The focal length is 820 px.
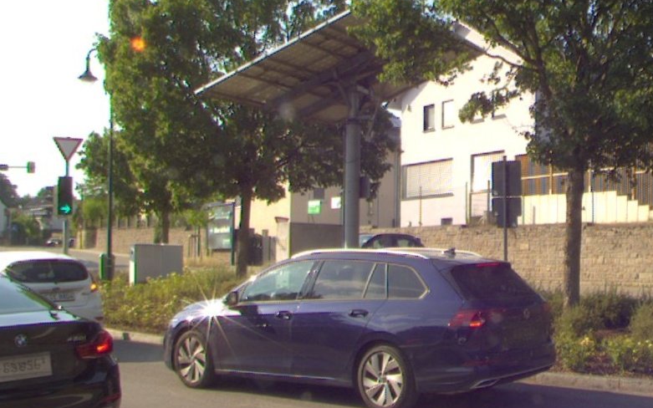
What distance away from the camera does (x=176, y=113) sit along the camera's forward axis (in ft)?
55.6

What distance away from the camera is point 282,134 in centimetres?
1844

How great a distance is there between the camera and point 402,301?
24.4ft

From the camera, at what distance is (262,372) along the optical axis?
847cm

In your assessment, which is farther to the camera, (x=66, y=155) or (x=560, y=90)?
(x=66, y=155)

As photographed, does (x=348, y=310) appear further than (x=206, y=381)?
No

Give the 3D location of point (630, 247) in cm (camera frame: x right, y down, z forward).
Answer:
(988, 133, 2560)

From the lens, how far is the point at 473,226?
32.8 m

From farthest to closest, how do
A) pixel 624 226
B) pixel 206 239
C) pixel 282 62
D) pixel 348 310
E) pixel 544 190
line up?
pixel 206 239 → pixel 544 190 → pixel 624 226 → pixel 282 62 → pixel 348 310

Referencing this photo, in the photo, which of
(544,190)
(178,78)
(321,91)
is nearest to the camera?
(321,91)

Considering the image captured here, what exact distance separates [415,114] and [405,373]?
123 ft

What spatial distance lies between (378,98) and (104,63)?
21.8 feet

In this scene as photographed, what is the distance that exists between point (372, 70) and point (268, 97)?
6.66ft

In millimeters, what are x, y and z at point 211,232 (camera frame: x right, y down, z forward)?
(-6928, 1714, 53311)

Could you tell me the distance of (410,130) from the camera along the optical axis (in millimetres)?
44199

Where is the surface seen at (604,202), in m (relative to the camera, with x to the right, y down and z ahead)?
(10.47, -0.07, 29.72)

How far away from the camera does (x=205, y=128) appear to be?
17.5 meters

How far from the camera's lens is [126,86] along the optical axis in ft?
57.1

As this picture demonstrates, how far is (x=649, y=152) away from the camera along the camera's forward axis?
11.9 meters

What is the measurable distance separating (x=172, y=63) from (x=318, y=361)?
435 inches

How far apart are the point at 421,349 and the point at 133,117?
40.3 ft

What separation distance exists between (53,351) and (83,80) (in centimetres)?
1960

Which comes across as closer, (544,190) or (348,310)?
(348,310)
